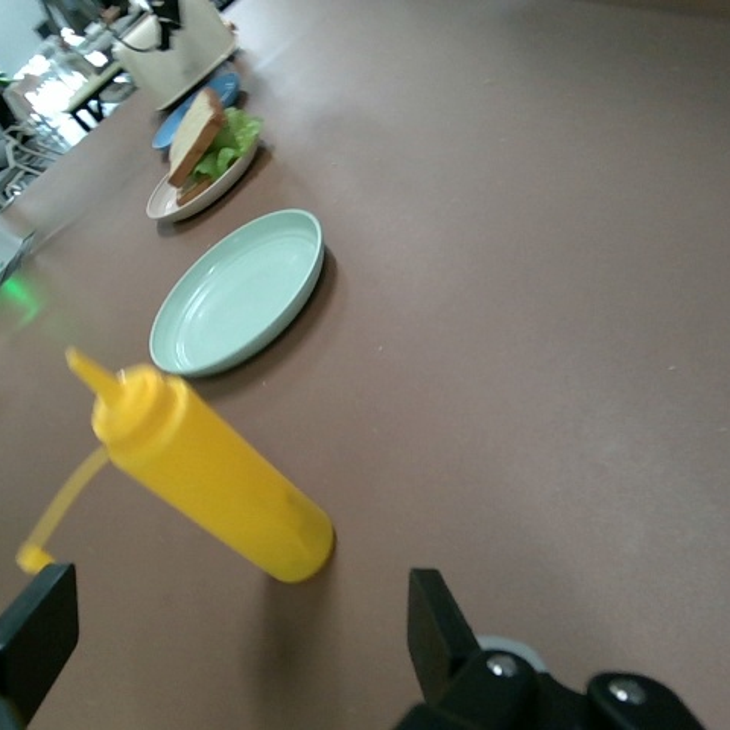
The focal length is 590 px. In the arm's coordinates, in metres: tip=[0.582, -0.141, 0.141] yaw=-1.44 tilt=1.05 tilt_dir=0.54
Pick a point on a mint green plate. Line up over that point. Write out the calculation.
Mint green plate: at (241, 295)
Going straight down, the gripper lands at: (451, 707)
Offset right in the image ≈ -0.127 m
Offset up in the image ≈ 0.377 m
Image right, in the arm's axes = (cos(yaw), sin(yaw)) = (cos(-1.44), sin(-1.44)) = (0.130, -0.991)
Image up, in the arm's axes = (-sin(yaw), cos(yaw)) = (0.991, 0.130)
Move = offset right × image right + offset up × image up = -0.127 × (0.130, -0.991) + 0.377 × (0.991, 0.130) = (0.357, 0.175) m
New position = tip + move = (0.582, -0.141) + (0.357, 0.175) = (0.939, 0.034) m
Distance to move = √(0.357² + 0.175²) = 0.398 m
Lined up to begin with (within 0.02 m)? 0.398 ≥ 0.02, so no
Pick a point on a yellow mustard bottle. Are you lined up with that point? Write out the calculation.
Yellow mustard bottle: at (158, 432)
Going straight down, the gripper lands at: (451, 707)
Offset right in the image ≈ -0.055 m
Offset up in the image ≈ 0.085 m
Image right, in the arm's axes = (cos(yaw), sin(yaw)) = (cos(-1.44), sin(-1.44)) = (0.130, -0.991)
Image up, in the arm's axes = (-sin(yaw), cos(yaw)) = (0.991, 0.130)
Move = offset right × image right + offset up × image up = -0.055 × (0.130, -0.991) + 0.085 × (0.991, 0.130) = (0.077, 0.066) m
New position = tip + move = (0.582, -0.141) + (0.077, 0.066) = (0.659, -0.075) m
Distance to move = √(0.077² + 0.066²) = 0.101 m
Lined up (within 0.02 m)? 0.101 ≥ 0.02, so no
